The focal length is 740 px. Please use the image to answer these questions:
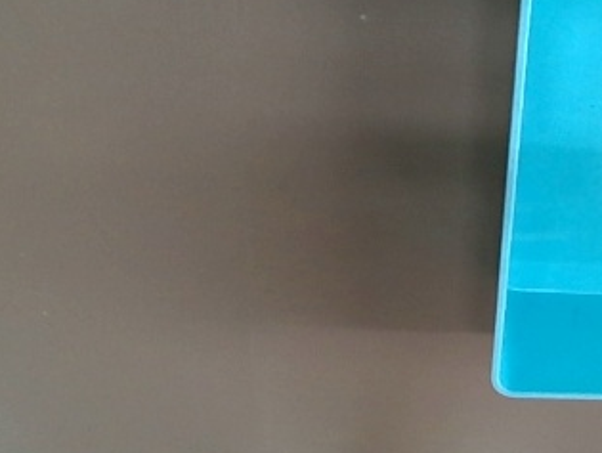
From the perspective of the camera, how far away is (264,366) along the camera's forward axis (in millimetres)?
575

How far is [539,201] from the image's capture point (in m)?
0.473

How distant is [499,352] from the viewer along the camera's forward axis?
0.415 metres

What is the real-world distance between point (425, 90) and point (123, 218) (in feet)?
0.746

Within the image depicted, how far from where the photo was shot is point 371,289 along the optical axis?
52.5 cm

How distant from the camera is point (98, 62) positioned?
1.581ft

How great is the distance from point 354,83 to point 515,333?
19.2 centimetres

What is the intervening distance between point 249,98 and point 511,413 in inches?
12.16

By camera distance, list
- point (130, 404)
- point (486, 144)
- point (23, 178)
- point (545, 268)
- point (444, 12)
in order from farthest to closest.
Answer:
1. point (130, 404)
2. point (23, 178)
3. point (545, 268)
4. point (486, 144)
5. point (444, 12)

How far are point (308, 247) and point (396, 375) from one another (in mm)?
126

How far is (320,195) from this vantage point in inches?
19.59

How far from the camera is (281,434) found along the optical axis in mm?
606

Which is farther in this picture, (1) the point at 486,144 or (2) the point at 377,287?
(2) the point at 377,287

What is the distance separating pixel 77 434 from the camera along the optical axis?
64.3 centimetres

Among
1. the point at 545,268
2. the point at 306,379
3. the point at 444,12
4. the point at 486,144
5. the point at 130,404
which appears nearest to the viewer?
the point at 444,12

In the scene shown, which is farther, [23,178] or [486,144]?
[23,178]

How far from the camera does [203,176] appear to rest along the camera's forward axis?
0.507 meters

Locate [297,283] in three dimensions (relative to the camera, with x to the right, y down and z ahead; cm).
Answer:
(-0.1, 4.1, 53.4)

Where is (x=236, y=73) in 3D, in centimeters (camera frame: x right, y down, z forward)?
(-3.9, -9.5, 46.8)

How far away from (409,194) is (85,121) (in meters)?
0.215

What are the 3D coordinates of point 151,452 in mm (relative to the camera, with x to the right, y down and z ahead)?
(-121, 187, 639)

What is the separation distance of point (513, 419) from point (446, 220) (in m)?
0.183

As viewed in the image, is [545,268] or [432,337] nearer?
[545,268]
